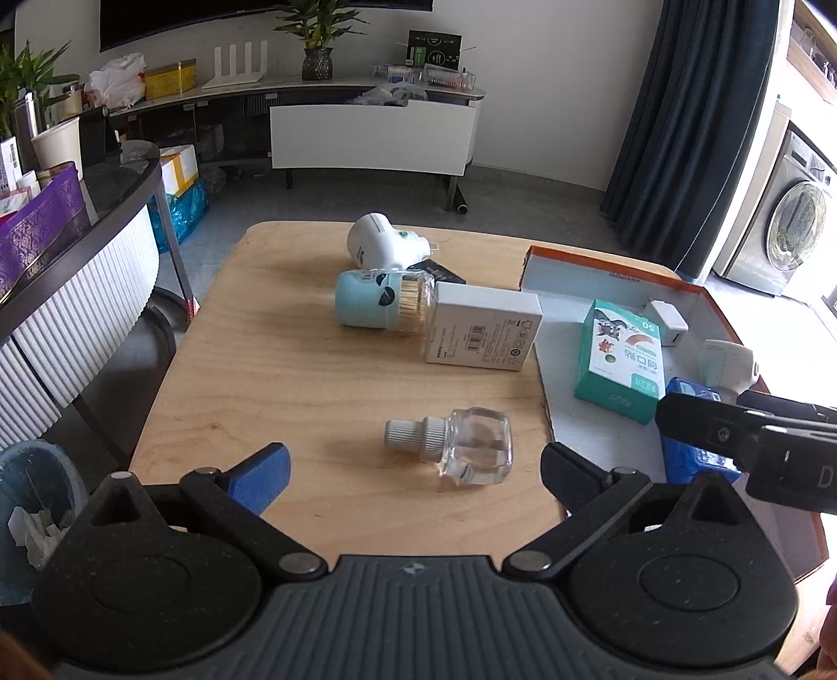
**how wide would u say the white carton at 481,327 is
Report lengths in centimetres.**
7.1

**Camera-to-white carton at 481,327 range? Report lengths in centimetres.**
25.3

